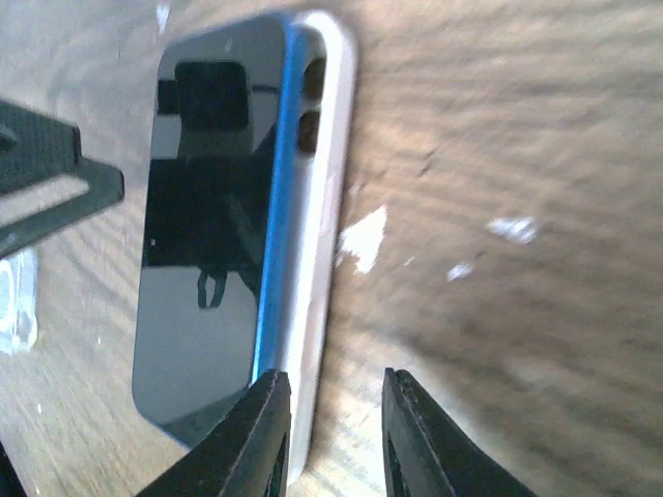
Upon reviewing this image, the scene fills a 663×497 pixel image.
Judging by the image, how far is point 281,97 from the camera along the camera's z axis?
11.6 centimetres

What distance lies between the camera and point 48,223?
0.575 feet

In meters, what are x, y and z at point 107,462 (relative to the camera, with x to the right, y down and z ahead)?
(-0.121, 0.116, 0.217)

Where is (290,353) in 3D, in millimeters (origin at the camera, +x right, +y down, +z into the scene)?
(-12, 32, 124)

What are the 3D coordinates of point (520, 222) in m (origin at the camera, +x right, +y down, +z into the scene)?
(0.045, -0.006, 0.095)

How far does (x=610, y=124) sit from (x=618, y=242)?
2.5cm

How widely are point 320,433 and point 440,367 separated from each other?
49 millimetres

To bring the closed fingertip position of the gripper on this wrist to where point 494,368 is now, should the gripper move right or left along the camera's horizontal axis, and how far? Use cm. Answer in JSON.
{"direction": "right", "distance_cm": 3.8}

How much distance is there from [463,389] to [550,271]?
3.6 centimetres

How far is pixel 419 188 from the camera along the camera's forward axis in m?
0.111

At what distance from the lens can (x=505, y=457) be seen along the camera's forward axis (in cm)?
9.5

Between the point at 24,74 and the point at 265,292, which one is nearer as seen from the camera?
the point at 265,292

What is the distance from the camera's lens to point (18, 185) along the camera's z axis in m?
0.121

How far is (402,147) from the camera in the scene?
0.377 ft

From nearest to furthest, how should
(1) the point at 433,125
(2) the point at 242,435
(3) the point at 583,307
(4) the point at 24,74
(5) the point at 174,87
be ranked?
(2) the point at 242,435 → (3) the point at 583,307 → (1) the point at 433,125 → (5) the point at 174,87 → (4) the point at 24,74

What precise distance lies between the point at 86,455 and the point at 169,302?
158 mm

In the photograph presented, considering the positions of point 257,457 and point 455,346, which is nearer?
point 257,457

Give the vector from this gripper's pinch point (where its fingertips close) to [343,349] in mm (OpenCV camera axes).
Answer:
(3, -3, 30)

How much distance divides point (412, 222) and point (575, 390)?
55mm

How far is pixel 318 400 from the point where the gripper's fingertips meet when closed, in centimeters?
3.8

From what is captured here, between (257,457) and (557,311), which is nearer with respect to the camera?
(257,457)

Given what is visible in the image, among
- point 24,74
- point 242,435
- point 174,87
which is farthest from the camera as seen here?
point 24,74

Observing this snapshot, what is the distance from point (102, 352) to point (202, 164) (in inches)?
5.93

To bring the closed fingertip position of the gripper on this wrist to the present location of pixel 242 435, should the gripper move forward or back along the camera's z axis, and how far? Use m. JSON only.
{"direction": "back", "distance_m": 0.031}

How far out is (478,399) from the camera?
3.92 inches

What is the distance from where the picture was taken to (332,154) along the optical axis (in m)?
0.119

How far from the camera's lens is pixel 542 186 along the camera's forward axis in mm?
93
